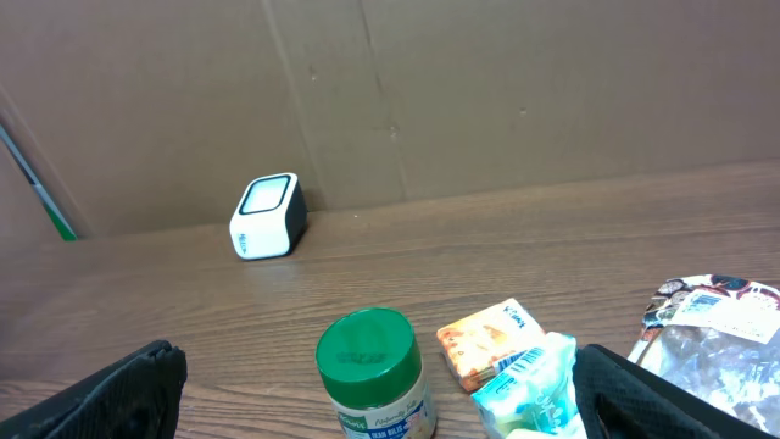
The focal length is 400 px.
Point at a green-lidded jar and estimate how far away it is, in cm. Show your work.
Location: (369, 373)
Endpoints: (327, 390), (422, 367)
Apparent span = sqrt((422 - 327)^2 + (390 - 367)^2) = 98 px
Actual span ≈ 6.0 cm
Distance = focal length * actual span / apparent span = 400 * 6.0 / 98 = 24.5 cm
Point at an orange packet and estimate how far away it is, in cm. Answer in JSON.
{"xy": [490, 339], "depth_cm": 30.6}
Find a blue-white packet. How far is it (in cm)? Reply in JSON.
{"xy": [529, 389], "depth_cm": 23.6}
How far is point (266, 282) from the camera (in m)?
0.52
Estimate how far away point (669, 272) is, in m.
0.36
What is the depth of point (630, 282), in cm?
36.5
